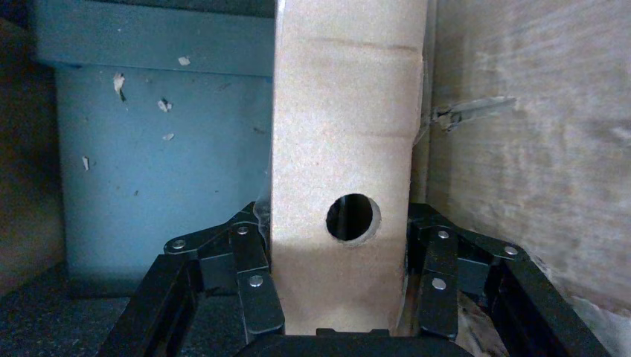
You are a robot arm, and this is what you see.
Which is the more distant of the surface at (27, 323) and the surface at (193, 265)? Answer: The surface at (27, 323)
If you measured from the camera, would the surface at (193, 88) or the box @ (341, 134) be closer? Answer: The box @ (341, 134)
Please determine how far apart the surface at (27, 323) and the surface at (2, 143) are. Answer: 12.4 cm
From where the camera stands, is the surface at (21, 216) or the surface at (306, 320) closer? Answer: The surface at (306, 320)
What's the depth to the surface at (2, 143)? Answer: 22.2 cm
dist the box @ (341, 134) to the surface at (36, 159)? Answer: 24.9 cm
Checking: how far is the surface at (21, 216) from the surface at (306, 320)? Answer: 24.5 cm
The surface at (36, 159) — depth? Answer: 23.9 cm
